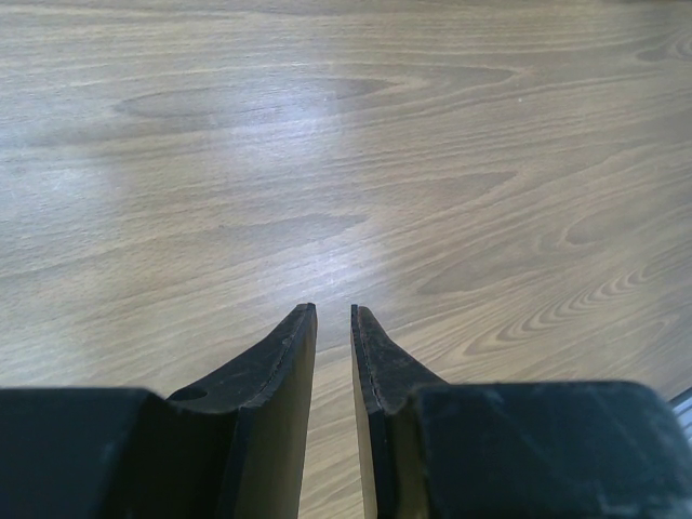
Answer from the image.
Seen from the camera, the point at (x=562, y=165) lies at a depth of 0.35 m.
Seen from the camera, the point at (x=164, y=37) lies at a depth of 0.21 m.
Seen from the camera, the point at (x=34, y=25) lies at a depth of 0.18 m.
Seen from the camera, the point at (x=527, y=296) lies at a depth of 0.36 m.
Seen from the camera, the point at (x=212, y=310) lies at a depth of 0.25 m.
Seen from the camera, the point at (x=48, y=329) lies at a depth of 0.21 m.
